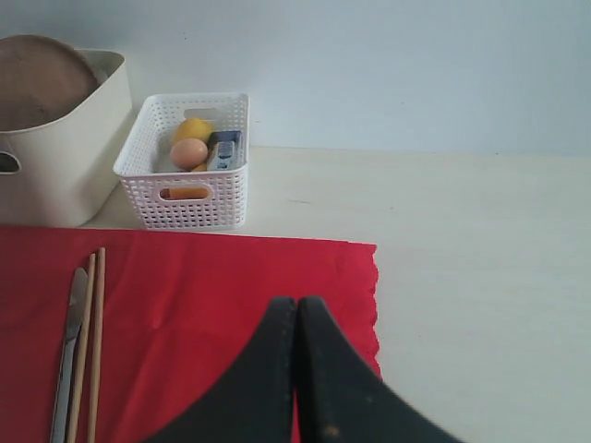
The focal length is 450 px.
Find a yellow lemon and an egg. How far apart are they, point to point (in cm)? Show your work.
Yellow lemon: at (194, 128), depth ≈ 64.1 cm
Egg: at (189, 151), depth ≈ 60.3 cm
Gap across the image ≈ 3.7 cm
Depth gap = 64.1 − 60.3 = 3.8 cm
Distance = √(gap across the image² + depth gap²) = √(3.7² + 3.8²) = 5.3 cm
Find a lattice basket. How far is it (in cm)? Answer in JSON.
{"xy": [218, 208], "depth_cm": 53.1}
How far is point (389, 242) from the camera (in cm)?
53.0
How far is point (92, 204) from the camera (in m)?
0.56
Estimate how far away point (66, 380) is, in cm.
38.9
